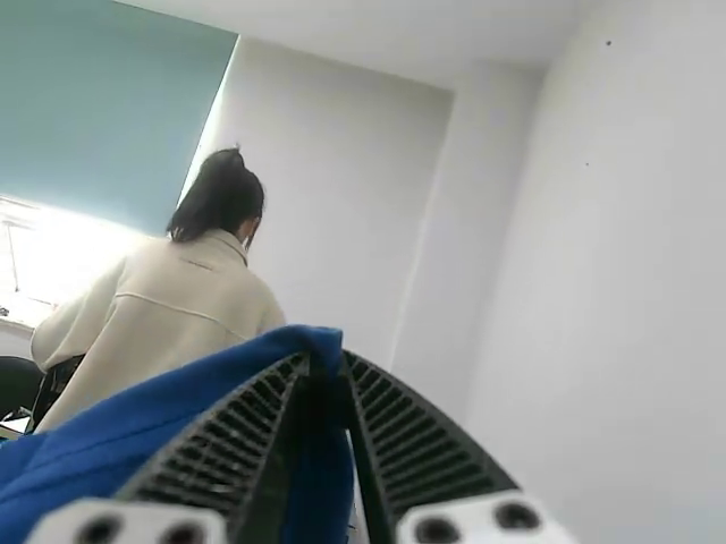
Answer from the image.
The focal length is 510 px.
1. How far are the spot at pixel (422, 262) and the spot at pixel (94, 229) from each other in m? Tell me briefly.
I get 1.44 m.
2. How far are the spot at pixel (535, 461) and the spot at pixel (575, 415) from each other in m? Tell me briefly.
I get 0.19 m.
3. How far are the spot at pixel (159, 145) and the spot at pixel (658, 453) from each other in m? Tell me briefly.
I get 2.13 m.
4. Estimate the distance from the camera to the spot at pixel (575, 415). Measure in m. Tell me briefly.
That's 1.13 m.
5. does the spot at pixel (159, 145) sit closer to the lens than the spot at pixel (535, 461) does
Yes or no?
no
6. What is the depth value of the spot at pixel (422, 262) in m? Tell me briefly.
Roughly 1.94 m from the viewpoint.
7. Camera distance of the spot at pixel (55, 258) in m? Tell me briefly.
Maybe 2.26 m.
8. Determine whether the spot at pixel (94, 229) is located at a distance greater than 4 m from the camera. Yes or no?
no
